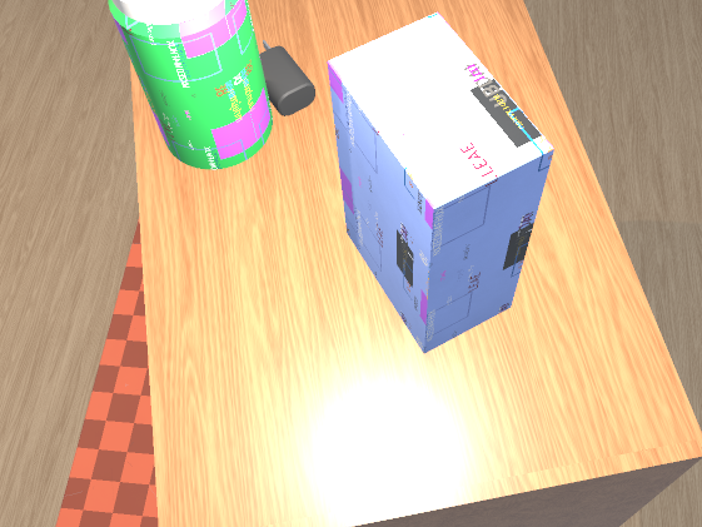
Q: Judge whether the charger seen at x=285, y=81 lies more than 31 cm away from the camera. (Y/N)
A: Y
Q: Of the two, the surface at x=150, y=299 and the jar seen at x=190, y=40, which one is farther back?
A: surface at x=150, y=299
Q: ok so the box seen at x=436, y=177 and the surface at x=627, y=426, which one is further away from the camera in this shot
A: surface at x=627, y=426
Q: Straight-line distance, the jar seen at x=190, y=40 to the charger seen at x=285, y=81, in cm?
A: 11.8
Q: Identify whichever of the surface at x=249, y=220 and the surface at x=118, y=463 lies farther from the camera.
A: surface at x=118, y=463
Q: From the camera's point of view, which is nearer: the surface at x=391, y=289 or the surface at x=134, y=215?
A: surface at x=391, y=289
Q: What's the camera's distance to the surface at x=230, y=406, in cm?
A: 45.2
